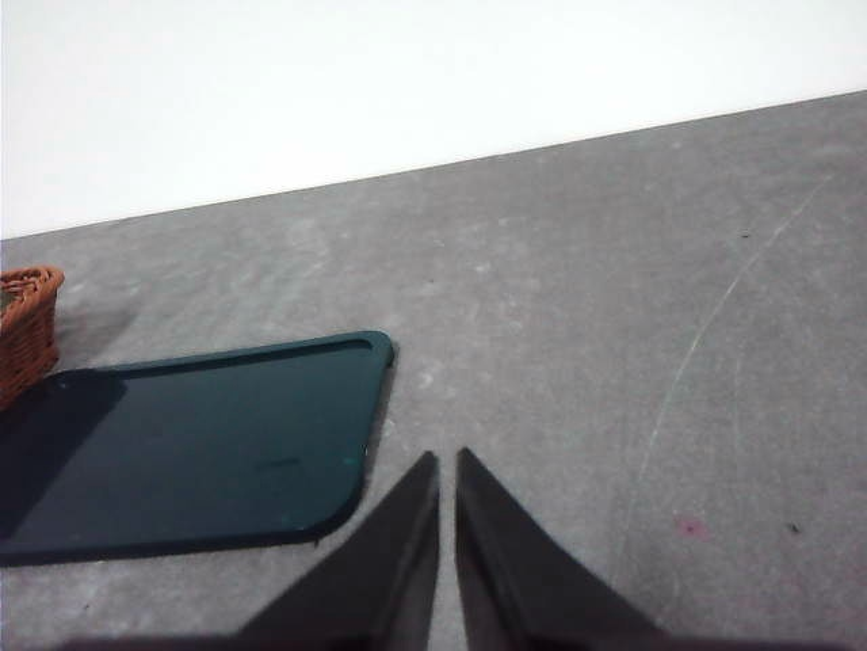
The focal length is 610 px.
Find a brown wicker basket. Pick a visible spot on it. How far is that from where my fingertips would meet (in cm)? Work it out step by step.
Where the fingertips would meet: at (449, 471), depth ≈ 12.3 cm
Brown wicker basket: at (29, 349), depth ≈ 43.9 cm
Forward = object depth − fingertip depth = 43.9 − 12.3 = 31.6 cm
Right of the fingertips ≈ -29.8 cm
Down from the fingertips ≈ -1.2 cm
Total distance = √(forward² + right² + down²) = √(31.6² + (-29.8)² + (-1.2)²) = 43.5 cm
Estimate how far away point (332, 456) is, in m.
0.313
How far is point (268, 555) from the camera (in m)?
0.273
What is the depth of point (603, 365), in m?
0.339
